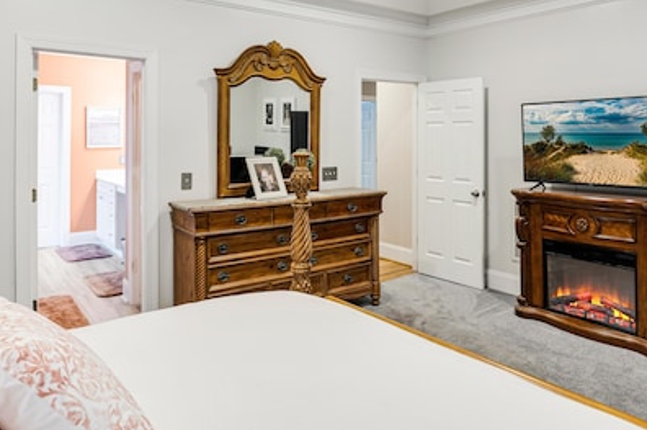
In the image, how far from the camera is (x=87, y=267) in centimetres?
622

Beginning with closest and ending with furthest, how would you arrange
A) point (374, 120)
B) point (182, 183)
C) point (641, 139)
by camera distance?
point (641, 139) < point (182, 183) < point (374, 120)

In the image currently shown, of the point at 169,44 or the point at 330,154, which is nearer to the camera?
the point at 169,44

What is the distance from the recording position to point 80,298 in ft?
16.6

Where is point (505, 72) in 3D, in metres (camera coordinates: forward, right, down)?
(4.63, 1.73, -1.35)

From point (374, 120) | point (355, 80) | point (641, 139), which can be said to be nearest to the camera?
point (641, 139)

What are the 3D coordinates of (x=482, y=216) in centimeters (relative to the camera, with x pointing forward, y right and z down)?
(480, 152, 1)

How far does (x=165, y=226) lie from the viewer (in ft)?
13.5

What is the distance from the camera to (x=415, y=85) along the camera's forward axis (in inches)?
215

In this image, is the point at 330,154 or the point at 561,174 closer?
the point at 561,174

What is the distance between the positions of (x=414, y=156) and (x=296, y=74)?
1.68m

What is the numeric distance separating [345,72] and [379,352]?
11.9 feet

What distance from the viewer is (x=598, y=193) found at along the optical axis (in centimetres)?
383

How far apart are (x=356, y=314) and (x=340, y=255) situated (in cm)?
227

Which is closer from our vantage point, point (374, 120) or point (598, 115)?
point (598, 115)

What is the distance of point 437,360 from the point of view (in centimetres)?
164

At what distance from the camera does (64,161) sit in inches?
287

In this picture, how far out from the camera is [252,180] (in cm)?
429

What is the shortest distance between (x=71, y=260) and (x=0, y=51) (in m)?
3.58

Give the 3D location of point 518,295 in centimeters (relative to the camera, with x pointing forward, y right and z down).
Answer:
(465, 179, 73)

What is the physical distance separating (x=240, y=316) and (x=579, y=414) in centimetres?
127

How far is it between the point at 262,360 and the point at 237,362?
73 millimetres

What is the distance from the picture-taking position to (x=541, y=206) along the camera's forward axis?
3902 millimetres
